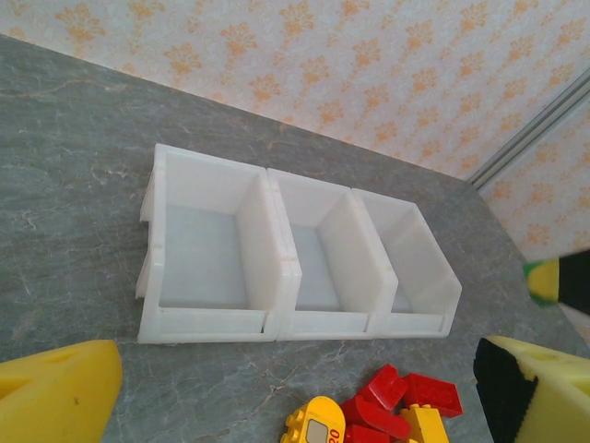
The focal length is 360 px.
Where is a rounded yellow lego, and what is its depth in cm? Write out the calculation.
Position in the image: (318, 422)
Edge pixels: (287, 419), (344, 419)
Apparent size = 344 - 287 = 57 px
Actual size ≈ 4.9 cm
Distance from the camera = focal length · actual size / apparent size = 360 · 4.9 / 57 = 30.9 cm
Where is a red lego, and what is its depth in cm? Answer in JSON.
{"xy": [435, 392], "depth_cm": 39.0}
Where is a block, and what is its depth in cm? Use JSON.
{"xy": [425, 420], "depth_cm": 35.0}
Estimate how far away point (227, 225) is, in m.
0.431
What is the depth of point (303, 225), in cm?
49.1
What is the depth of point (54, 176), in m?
0.369
